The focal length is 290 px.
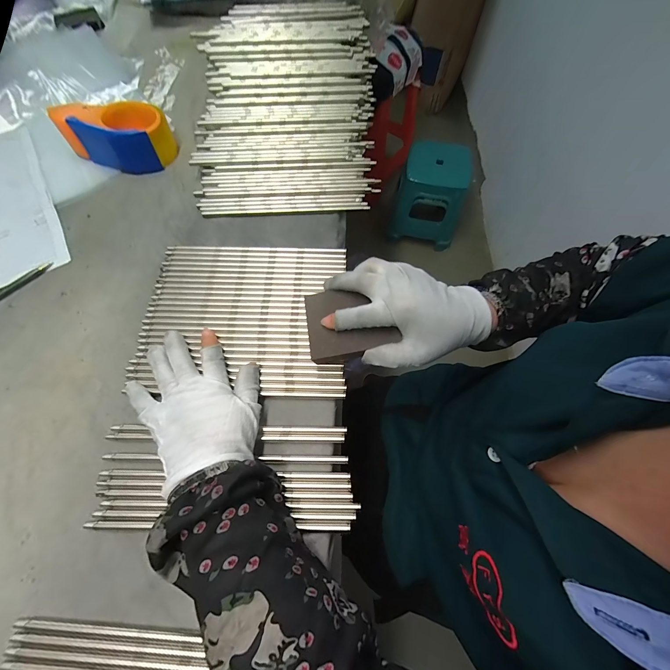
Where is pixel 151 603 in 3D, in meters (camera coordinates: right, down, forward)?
(-0.147, 0.215, 0.235)

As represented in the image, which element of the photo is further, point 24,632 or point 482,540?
point 24,632

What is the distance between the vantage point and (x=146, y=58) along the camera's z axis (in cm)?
57.2

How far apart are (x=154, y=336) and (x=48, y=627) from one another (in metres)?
0.247

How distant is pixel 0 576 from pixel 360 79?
0.715m

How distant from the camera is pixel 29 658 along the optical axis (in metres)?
0.220

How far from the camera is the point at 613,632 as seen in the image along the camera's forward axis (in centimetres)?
12.1

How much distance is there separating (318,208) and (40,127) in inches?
18.27

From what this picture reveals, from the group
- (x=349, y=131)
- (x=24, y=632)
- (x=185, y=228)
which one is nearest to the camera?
(x=24, y=632)

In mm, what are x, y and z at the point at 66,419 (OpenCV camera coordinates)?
(-267, 84, 292)

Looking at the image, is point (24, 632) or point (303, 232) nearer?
point (24, 632)

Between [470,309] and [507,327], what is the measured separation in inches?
1.90

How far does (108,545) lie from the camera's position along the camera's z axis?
0.814ft

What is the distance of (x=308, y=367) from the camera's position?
1.000 ft

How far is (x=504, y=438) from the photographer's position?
0.217 metres

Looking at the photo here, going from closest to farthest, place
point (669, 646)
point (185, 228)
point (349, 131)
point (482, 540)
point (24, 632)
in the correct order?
1. point (669, 646)
2. point (482, 540)
3. point (24, 632)
4. point (185, 228)
5. point (349, 131)

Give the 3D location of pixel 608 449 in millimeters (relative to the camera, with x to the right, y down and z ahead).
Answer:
(165, 69, 176)

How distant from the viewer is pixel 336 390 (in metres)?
0.296

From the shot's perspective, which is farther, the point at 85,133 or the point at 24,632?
the point at 85,133

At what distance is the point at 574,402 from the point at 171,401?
318 mm

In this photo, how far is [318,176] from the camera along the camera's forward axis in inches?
16.34

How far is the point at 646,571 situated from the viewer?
134mm

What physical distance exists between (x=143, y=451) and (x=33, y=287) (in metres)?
0.266
